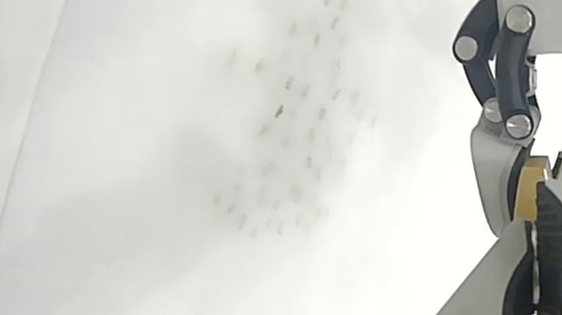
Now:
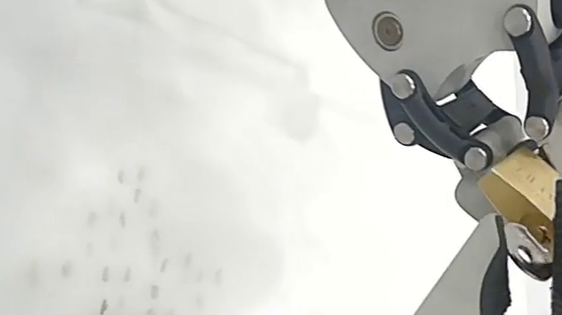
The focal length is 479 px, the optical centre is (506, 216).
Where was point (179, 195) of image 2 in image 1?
[366, 35]
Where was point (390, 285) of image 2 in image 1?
hidden
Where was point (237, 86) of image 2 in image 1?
out of view
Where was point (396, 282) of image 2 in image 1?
hidden
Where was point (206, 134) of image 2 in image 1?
out of view
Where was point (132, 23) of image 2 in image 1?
out of view
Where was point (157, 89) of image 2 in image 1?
out of view
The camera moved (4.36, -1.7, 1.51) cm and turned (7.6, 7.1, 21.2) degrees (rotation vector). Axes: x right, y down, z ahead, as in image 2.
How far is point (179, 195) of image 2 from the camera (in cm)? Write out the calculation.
In image 1: (366, 35)
Lens distortion: too large to triangulate
Depth by eye ≈ 27.7 cm
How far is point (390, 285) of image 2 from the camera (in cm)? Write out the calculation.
In image 1: hidden, so can't triangulate
Depth by eye ≈ 39.0 cm
